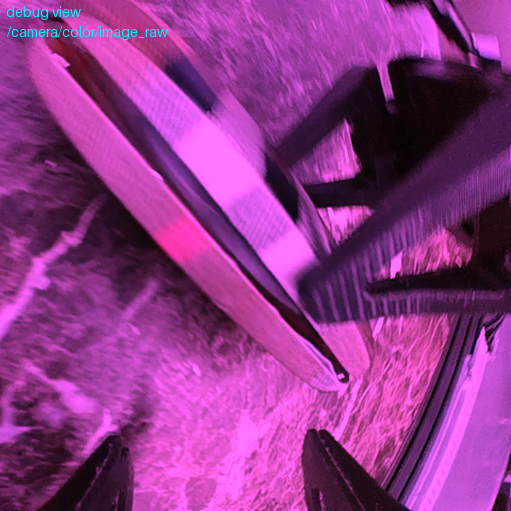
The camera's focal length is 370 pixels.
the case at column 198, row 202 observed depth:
3 in
